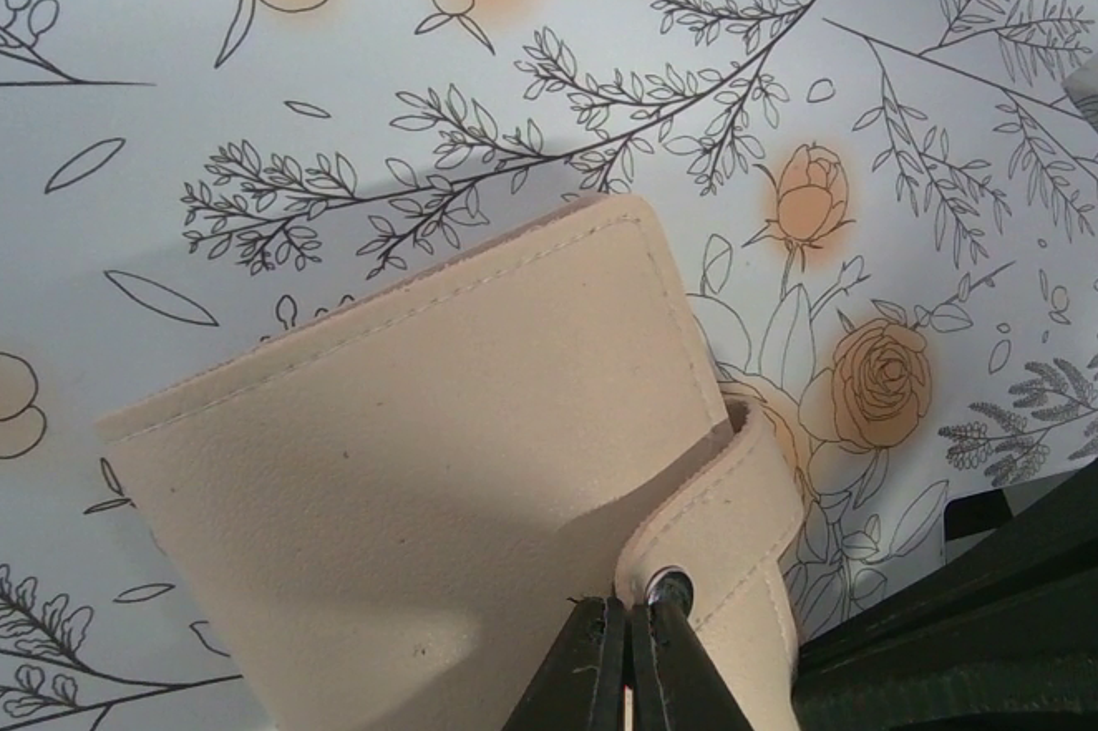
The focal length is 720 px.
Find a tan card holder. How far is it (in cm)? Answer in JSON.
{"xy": [450, 463], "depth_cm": 9.3}
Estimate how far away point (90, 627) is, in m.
0.092
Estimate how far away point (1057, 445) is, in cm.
16.6
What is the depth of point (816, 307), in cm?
13.7
